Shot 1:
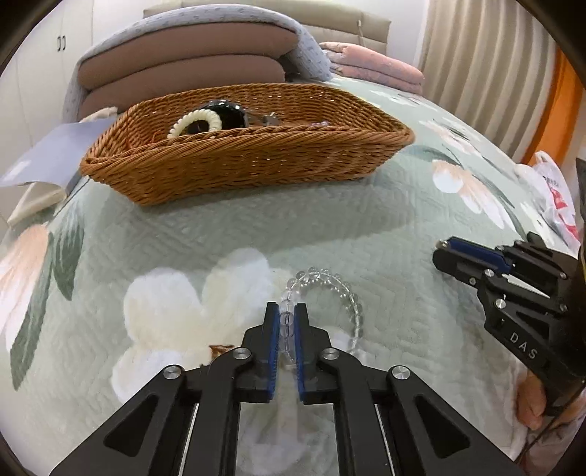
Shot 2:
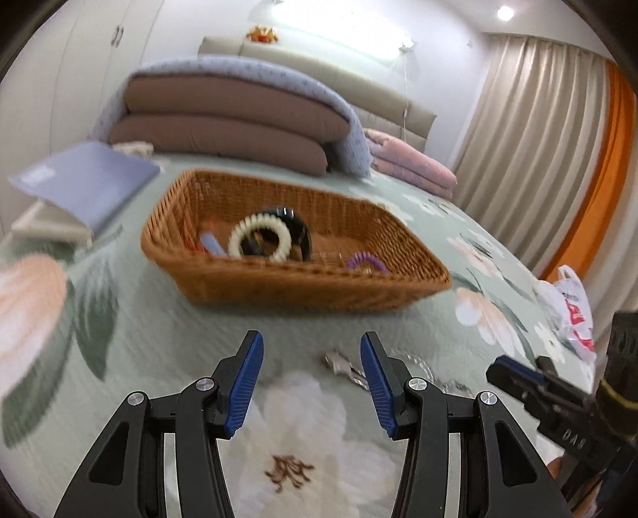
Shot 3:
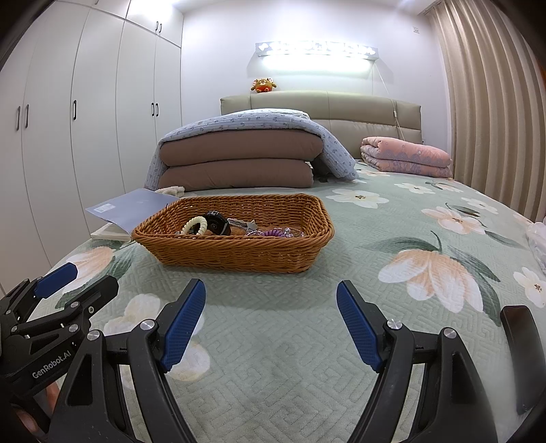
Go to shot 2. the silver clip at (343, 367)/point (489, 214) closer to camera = silver clip at (343, 367)
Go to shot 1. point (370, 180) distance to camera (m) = 0.215
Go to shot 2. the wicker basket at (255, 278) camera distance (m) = 0.146
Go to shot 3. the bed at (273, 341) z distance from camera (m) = 0.175
